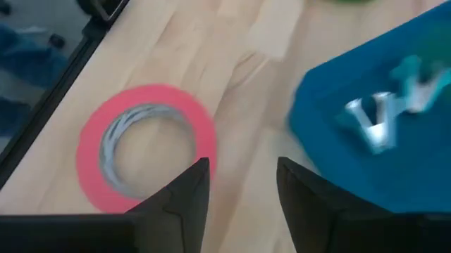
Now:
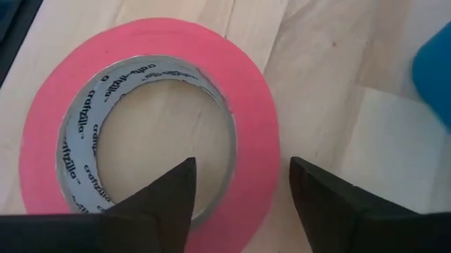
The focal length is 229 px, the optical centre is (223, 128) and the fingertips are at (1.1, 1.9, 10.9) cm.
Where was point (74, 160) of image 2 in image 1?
[105, 156]
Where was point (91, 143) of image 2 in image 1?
[112, 148]
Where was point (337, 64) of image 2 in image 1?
[251, 114]
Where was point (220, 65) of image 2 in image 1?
[191, 111]
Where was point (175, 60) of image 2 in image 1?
[167, 106]
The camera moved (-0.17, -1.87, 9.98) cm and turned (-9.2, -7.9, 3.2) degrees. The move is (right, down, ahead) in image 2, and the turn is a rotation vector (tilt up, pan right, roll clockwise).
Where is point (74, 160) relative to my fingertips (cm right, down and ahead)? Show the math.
Same point in image 1: (105, 156)
Lens distortion: small
With the camera's turn undone = (105, 156) rotated by (9.2, 7.9, -3.2) degrees = (144, 124)
Disparity in x = 144 − 74 = 70 px
Pixels from centre = 144 − 223 = -79 px
Depth = (focal length × move right − pixels from centre × move ahead) ÷ disparity = (229 × (-0.17) − (-79) × 9.98) ÷ 70 = (-38.93 − (-788.42)) ÷ 70 = 749.49 ÷ 70 = 10.7 cm
Right of the camera = (x − centre x) × depth ÷ focal length = (74 − 223) × 10.7 ÷ 229 = -7.0 cm
Down from the camera = (y − centre y) × depth ÷ focal length = (160 − 128) × 10.7 ÷ 229 = 1.5 cm
From the fingertips = (right, down, depth) − fingertips = (-7.0, 1.5, 10.7) − (1.1, 1.9, 10.9) = (-8.1, -0.4, -0.2) cm
Is that point where the fingertips would close? no
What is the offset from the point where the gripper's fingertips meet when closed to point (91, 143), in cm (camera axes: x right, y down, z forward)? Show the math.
Same point in image 1: (112, 148)
Lens distortion: small
With the camera's turn undone = (112, 148) rotated by (9.2, 7.9, -3.2) degrees = (149, 116)
Disparity in x = 149 − 91 = 58 px
Pixels from centre = 149 − 223 = -74 px
Depth = (focal length × move right − pixels from centre × move ahead) ÷ disparity = (229 × (-0.17) − (-74) × 9.98) ÷ 58 = (-38.93 − (-738.52)) ÷ 58 = 699.59 ÷ 58 = 12.1 cm
Right of the camera = (x − centre x) × depth ÷ focal length = (91 − 223) × 12.1 ÷ 229 = -7.0 cm
Down from the camera = (y − centre y) × depth ÷ focal length = (143 − 128) × 12.1 ÷ 229 = 0.8 cm
From the fingertips = (right, down, depth) − fingertips = (-7.0, 0.8, 12.1) − (1.1, 1.9, 10.9) = (-8.1, -1.1, 1.2) cm
Is that point where the fingertips would close? no
